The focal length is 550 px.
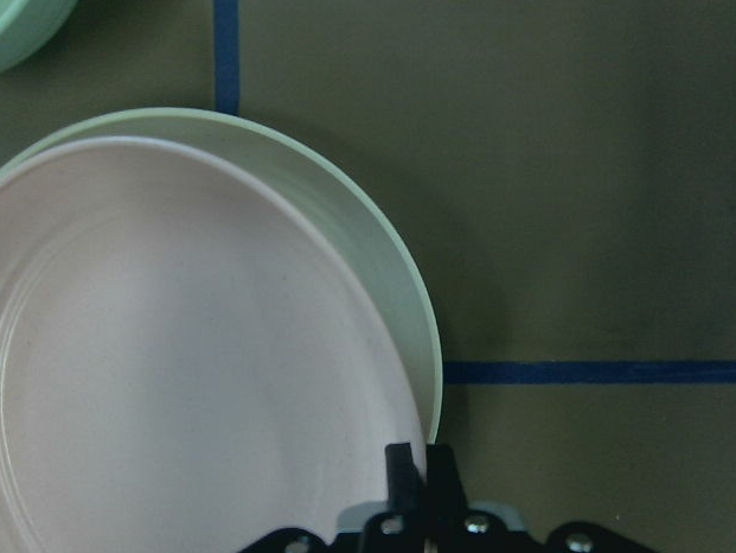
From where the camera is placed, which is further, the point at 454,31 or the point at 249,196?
the point at 454,31

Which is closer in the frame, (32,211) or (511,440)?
(32,211)

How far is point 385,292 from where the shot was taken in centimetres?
21.6

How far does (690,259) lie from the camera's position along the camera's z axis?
22.6 cm

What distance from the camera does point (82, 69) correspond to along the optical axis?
225mm

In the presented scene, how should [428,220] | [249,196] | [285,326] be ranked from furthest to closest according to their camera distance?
[428,220] > [285,326] > [249,196]

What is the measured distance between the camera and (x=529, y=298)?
9.03 inches

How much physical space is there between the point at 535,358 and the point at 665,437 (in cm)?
6.7

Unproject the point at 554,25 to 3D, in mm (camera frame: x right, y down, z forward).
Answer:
(74, -100, 218)

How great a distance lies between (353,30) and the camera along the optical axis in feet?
0.725

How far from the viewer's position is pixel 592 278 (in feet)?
0.748

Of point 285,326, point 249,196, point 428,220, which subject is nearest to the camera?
point 249,196

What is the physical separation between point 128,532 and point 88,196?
0.132 meters

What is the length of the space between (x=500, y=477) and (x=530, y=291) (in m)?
0.082

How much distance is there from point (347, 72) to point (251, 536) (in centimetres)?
18.9

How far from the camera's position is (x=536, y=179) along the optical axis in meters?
0.224

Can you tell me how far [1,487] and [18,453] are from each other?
0.047 ft

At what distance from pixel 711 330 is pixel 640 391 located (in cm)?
3.9

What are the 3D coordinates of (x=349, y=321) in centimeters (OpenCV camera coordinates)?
(-0.7, 1.5, 19.1)

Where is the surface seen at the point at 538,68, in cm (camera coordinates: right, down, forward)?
(6.8, -8.3, 22.0)

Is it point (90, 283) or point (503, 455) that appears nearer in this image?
point (90, 283)

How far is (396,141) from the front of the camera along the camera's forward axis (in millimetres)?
225

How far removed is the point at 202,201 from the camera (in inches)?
7.59
